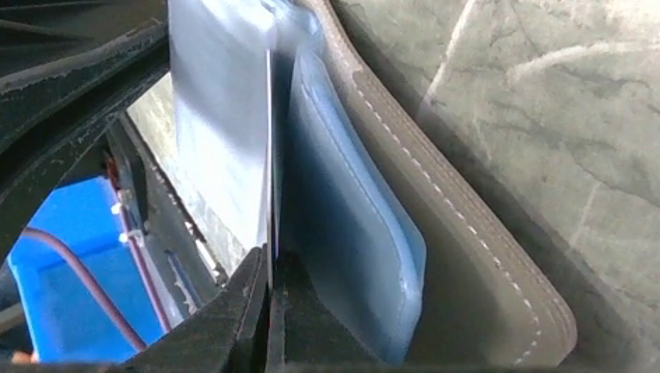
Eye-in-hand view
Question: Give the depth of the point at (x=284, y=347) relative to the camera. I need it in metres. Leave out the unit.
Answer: 0.084

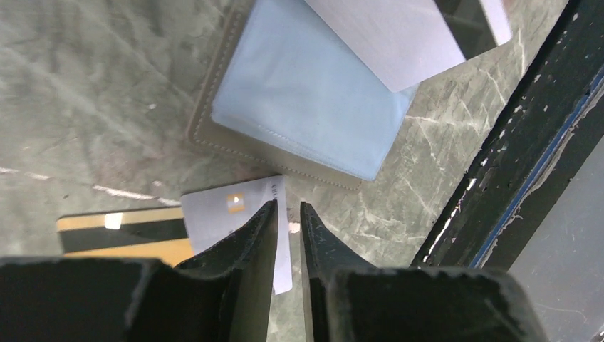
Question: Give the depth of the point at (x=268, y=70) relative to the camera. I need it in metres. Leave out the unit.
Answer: 0.124

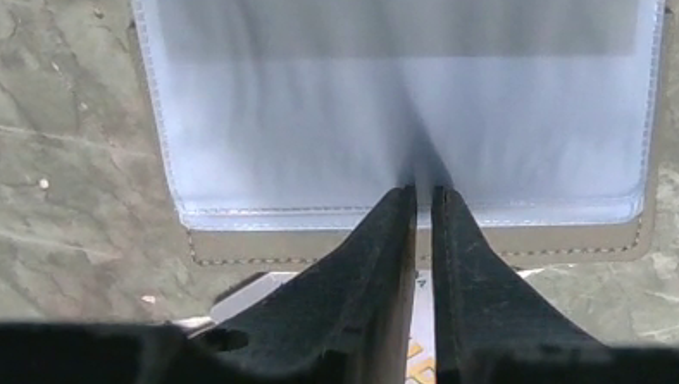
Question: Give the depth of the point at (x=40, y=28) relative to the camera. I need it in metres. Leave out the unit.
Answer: 0.155

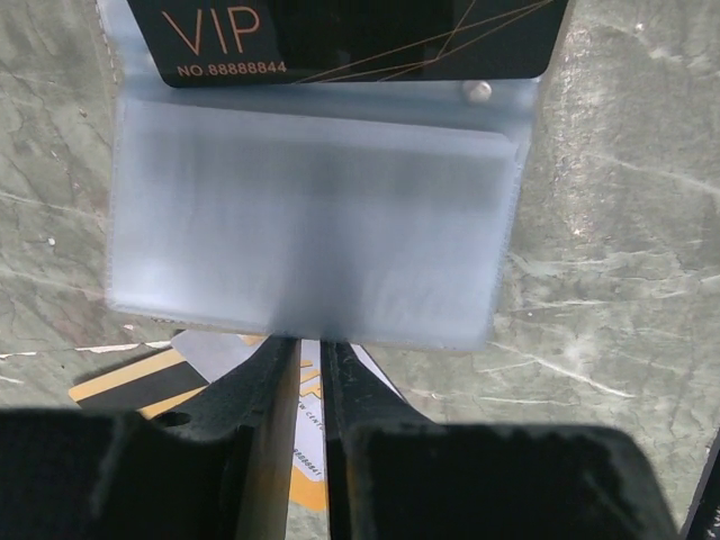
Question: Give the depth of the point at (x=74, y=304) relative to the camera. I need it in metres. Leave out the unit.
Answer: 0.155

